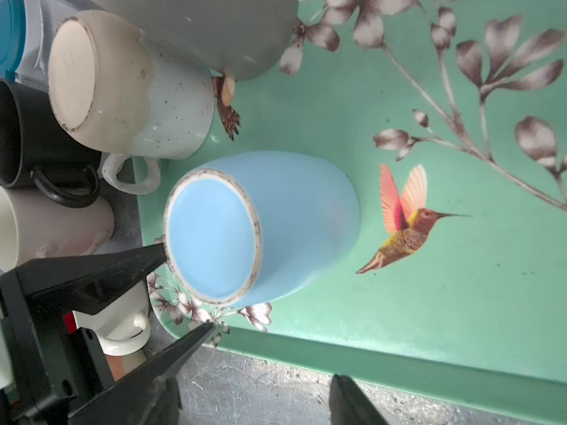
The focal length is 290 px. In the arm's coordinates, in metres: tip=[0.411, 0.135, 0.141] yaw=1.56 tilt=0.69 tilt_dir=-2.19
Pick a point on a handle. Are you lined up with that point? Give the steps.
Handle: at (62, 197)
Where the gripper would land if lowered vertically: (353, 288)
Error right in the image ≈ -0.233 m
Error up in the image ≈ 0.057 m
Image right, in the arm's axes = (cos(yaw), sin(yaw)) = (cos(1.56), sin(1.56)) = (0.011, 1.000)
Image up, in the arm's axes = (-sin(yaw), cos(yaw)) = (-1.000, 0.011)
Move = error right * image right + error up * image up = -0.233 * (0.011, 1.000) + 0.057 * (-1.000, 0.011) = (-0.060, -0.232) m
Target = tip + move = (0.411, 0.135) + (-0.060, -0.232) = (0.351, -0.097) m
Length of the move = sqrt((-0.060)^2 + (-0.232)^2) = 0.240 m
Lined up (within 0.02 m)? 0.240 >= 0.02, so no
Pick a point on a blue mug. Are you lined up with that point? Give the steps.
Blue mug: at (261, 218)
Where the gripper would land if lowered vertically: (353, 288)
Error right in the image ≈ -0.011 m
Error up in the image ≈ 0.050 m
Image right, in the arm's axes = (cos(yaw), sin(yaw)) = (cos(1.56), sin(1.56)) = (0.011, 1.000)
Image up, in the arm's axes = (-sin(yaw), cos(yaw)) = (-1.000, 0.011)
Move = error right * image right + error up * image up = -0.011 * (0.011, 1.000) + 0.050 * (-1.000, 0.011) = (-0.050, -0.010) m
Target = tip + move = (0.411, 0.135) + (-0.050, -0.010) = (0.361, 0.125) m
Length of the move = sqrt((-0.050)^2 + (-0.010)^2) = 0.051 m
Lined up (within 0.02 m)? 0.051 >= 0.02, so no
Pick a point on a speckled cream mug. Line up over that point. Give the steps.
Speckled cream mug: at (131, 98)
Where the gripper would land if lowered vertically: (353, 288)
Error right in the image ≈ -0.123 m
Error up in the image ≈ 0.118 m
Image right, in the arm's axes = (cos(yaw), sin(yaw)) = (cos(1.56), sin(1.56)) = (0.011, 1.000)
Image up, in the arm's axes = (-sin(yaw), cos(yaw)) = (-1.000, 0.011)
Move = error right * image right + error up * image up = -0.123 * (0.011, 1.000) + 0.118 * (-1.000, 0.011) = (-0.119, -0.122) m
Target = tip + move = (0.411, 0.135) + (-0.119, -0.122) = (0.292, 0.013) m
Length of the move = sqrt((-0.119)^2 + (-0.122)^2) = 0.170 m
Lined up before the move (within 0.02 m)? 0.170 >= 0.02, so no
